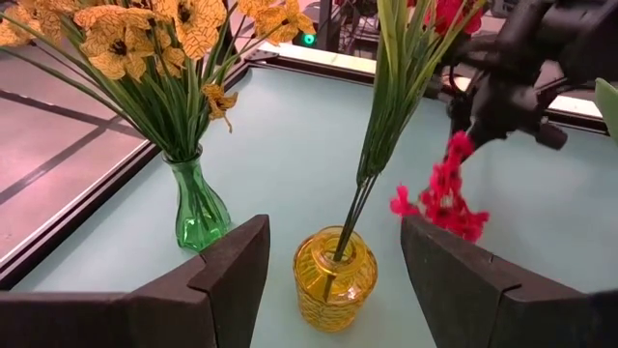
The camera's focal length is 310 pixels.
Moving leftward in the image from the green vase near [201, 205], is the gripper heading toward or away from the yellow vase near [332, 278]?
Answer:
away from
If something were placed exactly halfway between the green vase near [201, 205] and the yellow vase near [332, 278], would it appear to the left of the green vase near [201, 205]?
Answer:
no
